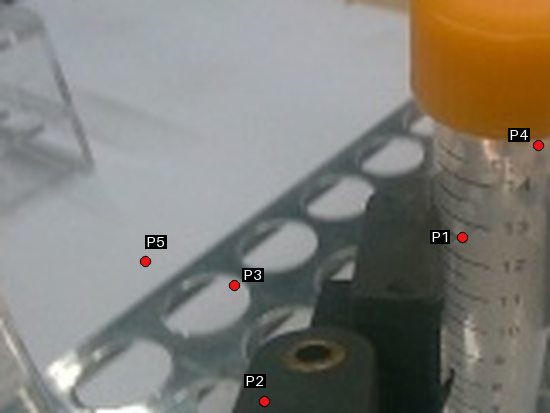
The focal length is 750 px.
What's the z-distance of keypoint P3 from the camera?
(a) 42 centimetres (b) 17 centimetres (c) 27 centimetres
b
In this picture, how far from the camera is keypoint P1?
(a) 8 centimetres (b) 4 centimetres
a
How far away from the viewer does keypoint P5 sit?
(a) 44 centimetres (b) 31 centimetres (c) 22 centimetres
b
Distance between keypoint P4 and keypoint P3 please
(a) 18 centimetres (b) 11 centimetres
b
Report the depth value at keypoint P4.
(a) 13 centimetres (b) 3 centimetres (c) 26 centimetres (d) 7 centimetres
d
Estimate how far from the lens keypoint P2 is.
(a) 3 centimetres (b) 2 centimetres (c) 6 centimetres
c
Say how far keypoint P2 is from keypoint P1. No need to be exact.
3 centimetres
